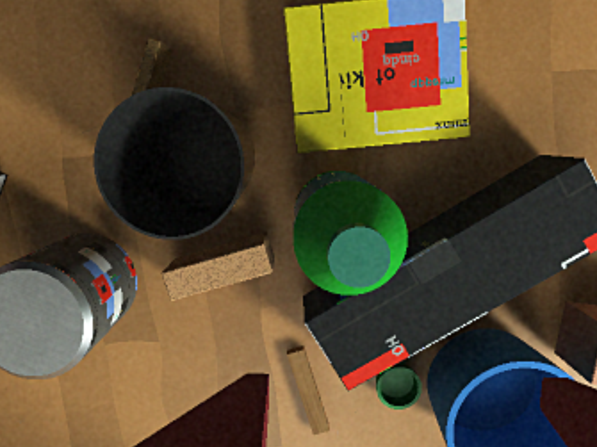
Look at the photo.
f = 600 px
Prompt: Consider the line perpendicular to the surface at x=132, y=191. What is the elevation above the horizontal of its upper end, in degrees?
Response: roughly 1°

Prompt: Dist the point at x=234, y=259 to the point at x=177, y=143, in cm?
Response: roughly 9.9 centimeters

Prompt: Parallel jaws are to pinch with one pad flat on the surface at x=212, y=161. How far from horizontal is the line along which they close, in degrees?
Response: roughly 90°

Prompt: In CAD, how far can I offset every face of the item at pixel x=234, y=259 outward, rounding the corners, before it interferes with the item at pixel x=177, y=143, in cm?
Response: roughly 2.7 centimeters

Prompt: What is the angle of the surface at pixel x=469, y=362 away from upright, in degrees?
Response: roughly 3°

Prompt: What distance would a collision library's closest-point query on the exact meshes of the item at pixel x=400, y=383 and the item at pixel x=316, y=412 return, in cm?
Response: roughly 4.4 centimeters

